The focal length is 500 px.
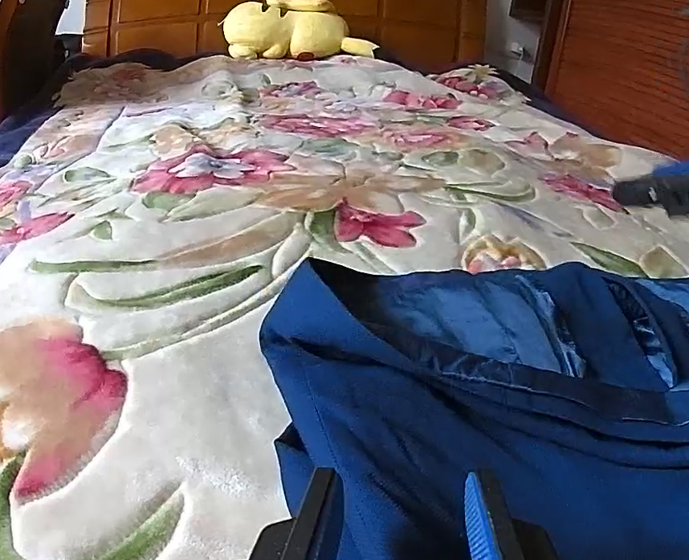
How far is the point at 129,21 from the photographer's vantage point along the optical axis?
1347 mm

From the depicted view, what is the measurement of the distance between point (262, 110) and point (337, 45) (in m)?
0.570

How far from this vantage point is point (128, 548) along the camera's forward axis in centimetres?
16.1

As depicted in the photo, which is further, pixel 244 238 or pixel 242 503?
pixel 244 238

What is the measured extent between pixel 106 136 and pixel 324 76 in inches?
24.52

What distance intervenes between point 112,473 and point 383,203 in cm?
37.8

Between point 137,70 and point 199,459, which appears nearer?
point 199,459

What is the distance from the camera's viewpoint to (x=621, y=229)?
521mm

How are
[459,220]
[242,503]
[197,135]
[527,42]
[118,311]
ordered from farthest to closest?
[527,42]
[197,135]
[459,220]
[118,311]
[242,503]

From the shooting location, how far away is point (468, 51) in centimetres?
164.4

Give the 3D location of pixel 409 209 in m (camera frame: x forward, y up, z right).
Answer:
(0.497, 0.072, 0.064)

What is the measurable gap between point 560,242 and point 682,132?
797mm

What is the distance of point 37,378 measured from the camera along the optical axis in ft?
0.797

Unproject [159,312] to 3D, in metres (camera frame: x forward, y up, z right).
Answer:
(0.306, -0.017, -0.120)

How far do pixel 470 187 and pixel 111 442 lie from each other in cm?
47.7

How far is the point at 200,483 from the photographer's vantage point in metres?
0.193

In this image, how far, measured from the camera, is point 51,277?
0.341m

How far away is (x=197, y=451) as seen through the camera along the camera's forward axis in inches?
8.18

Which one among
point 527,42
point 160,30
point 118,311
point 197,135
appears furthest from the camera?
point 527,42

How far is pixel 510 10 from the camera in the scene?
5.439 feet

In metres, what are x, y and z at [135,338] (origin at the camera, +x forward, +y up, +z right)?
(0.281, -0.031, -0.128)

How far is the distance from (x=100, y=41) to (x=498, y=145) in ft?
4.307

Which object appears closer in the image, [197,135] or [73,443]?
[73,443]
